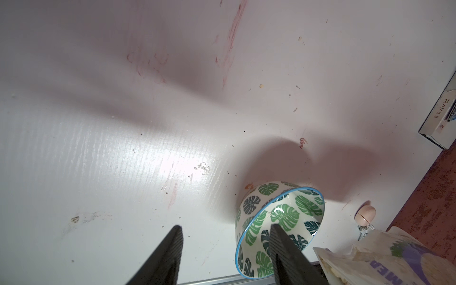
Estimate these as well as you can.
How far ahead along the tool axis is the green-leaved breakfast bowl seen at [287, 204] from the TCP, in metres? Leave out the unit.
0.101
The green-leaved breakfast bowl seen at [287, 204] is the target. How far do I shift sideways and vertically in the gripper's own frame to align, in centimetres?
right: 8.6, then down: 8.7
